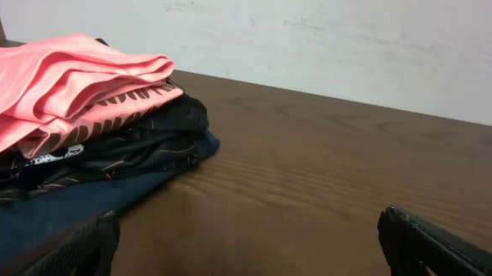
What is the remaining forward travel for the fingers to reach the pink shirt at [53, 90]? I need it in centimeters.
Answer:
11.8
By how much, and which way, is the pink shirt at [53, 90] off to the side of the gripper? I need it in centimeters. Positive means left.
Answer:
14.4
